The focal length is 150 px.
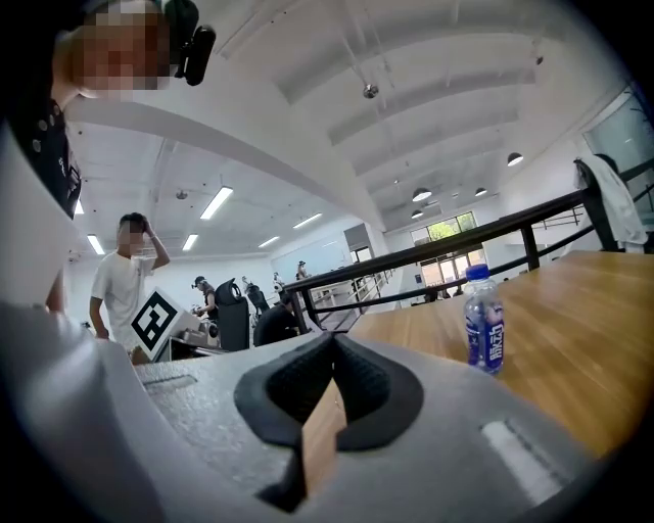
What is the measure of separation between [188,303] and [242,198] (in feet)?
13.45

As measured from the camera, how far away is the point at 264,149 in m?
1.20

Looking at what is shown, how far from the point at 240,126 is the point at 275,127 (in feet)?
1.94

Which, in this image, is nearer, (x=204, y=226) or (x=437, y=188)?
(x=204, y=226)

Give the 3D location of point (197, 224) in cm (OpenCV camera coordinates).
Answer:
(-437.1, -115.3, 413.9)

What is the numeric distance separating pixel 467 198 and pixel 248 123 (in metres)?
7.99

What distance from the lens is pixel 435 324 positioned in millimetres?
443

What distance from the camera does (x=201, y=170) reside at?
2.47 meters

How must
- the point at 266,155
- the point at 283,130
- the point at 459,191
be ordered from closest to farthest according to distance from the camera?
the point at 266,155 → the point at 283,130 → the point at 459,191

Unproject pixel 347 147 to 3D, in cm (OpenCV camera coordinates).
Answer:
(43.3, -272.7, 329.8)

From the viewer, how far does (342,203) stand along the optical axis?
296.6cm

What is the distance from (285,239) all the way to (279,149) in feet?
18.08

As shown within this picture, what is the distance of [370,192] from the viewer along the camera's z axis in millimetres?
5387

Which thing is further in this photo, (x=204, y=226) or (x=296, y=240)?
(x=296, y=240)

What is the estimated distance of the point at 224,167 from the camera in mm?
2673

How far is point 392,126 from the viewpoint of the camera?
2.77 metres

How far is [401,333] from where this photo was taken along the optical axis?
1.569 feet

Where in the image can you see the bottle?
(483, 322)
